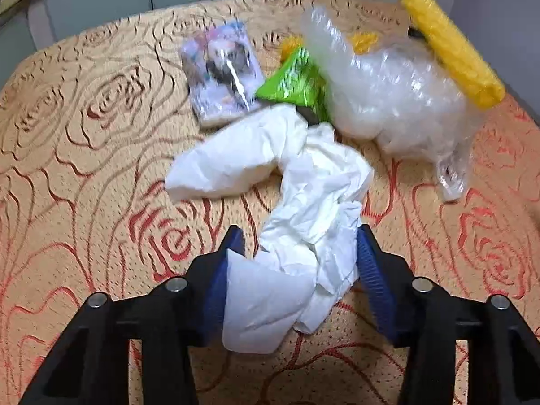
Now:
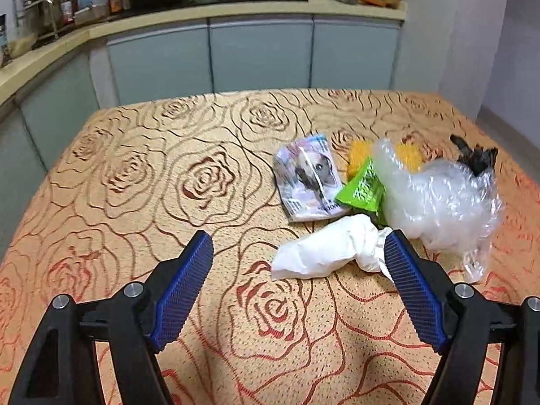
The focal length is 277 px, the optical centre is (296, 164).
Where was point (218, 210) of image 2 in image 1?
[121, 127]
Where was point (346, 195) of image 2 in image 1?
[269, 88]
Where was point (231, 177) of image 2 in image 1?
[140, 89]
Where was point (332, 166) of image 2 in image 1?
[250, 54]
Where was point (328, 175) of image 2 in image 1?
[245, 63]
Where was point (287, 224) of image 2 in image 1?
[197, 132]
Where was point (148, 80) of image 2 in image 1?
[87, 24]
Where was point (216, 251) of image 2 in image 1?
[113, 175]
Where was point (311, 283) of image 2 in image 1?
[223, 203]
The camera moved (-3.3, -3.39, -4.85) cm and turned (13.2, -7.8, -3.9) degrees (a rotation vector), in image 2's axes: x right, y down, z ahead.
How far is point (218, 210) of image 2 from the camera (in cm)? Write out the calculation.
Same point in image 1: (121, 127)
Lens distortion: too large to triangulate
Depth ≈ 23.6 cm
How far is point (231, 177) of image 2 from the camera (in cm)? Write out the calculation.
Same point in image 1: (140, 89)
Lens distortion: too large to triangulate
Depth ≈ 27.1 cm
